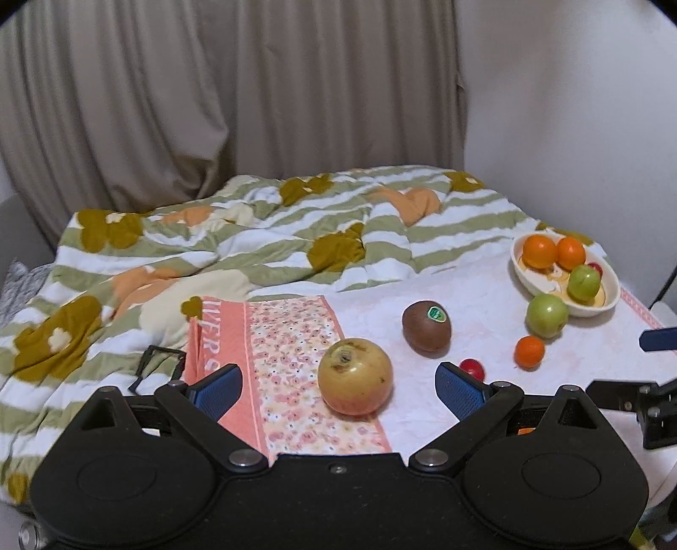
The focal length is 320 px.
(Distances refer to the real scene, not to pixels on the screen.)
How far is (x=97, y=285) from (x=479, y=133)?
1.59 m

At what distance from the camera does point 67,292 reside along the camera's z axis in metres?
0.69

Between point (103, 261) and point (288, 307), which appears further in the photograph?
point (103, 261)

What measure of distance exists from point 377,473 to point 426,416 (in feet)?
0.82

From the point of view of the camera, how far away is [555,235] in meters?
0.45

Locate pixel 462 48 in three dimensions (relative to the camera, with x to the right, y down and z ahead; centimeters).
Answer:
(56.8, -113.2, 103.4)

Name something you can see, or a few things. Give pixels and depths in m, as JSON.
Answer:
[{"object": "yellow apple", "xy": [354, 376], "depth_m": 0.262}, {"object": "brown kiwi", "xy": [426, 327], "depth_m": 0.324}]

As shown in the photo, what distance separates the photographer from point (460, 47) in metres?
1.04

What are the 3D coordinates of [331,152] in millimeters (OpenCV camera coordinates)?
(-36, -668, 1375)

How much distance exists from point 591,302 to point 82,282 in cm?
121.3

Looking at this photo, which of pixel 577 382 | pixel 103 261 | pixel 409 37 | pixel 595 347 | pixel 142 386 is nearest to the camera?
pixel 577 382

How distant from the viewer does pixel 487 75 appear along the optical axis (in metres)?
0.99

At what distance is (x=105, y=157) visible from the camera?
92.9 centimetres

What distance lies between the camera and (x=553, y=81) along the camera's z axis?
0.71 metres

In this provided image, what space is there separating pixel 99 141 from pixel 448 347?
1387 mm

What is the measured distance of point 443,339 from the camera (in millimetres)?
323

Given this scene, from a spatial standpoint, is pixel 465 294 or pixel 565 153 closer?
pixel 465 294

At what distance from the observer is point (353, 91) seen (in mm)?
1194
